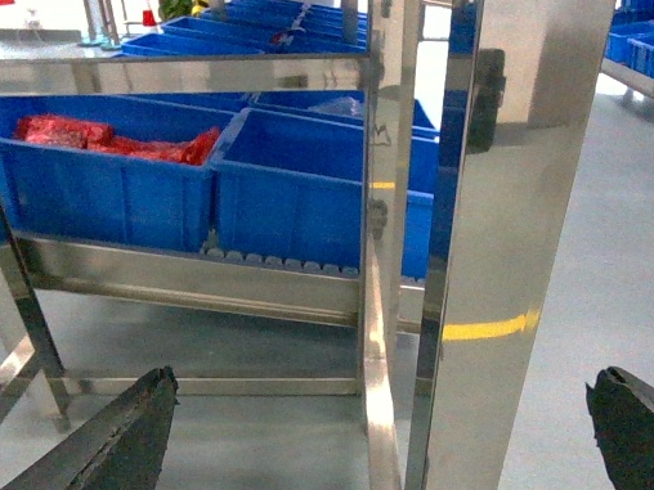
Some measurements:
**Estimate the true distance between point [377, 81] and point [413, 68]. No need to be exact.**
0.05m

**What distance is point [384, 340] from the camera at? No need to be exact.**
0.81m

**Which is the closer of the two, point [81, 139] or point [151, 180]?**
point [151, 180]

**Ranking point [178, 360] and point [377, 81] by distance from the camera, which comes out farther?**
point [178, 360]

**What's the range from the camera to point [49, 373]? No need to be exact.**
0.88m

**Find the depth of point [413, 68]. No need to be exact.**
0.64m

